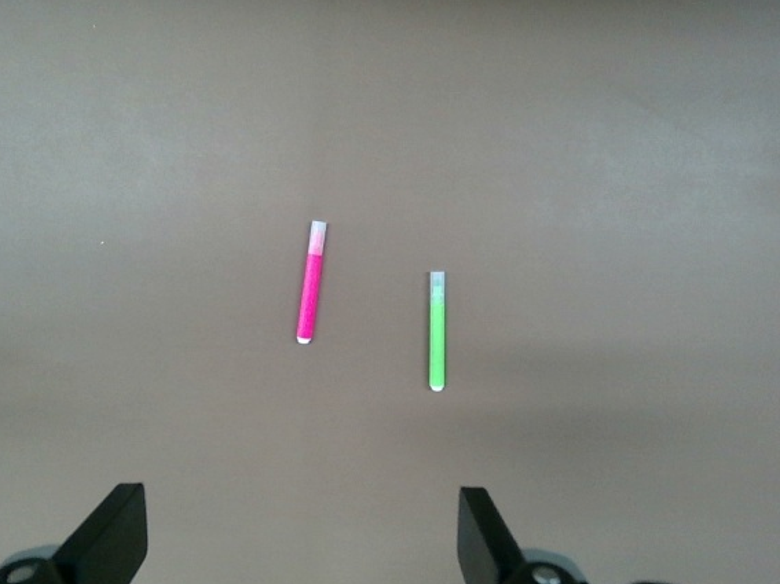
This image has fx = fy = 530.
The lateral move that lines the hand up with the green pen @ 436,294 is 11.6 centimetres to the right.
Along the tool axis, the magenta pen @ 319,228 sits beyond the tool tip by 42.0 centimetres.
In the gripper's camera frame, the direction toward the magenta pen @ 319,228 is up.
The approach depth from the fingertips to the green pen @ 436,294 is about 42.0 centimetres.
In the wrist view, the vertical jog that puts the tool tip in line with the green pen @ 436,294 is 2.5 centimetres up.
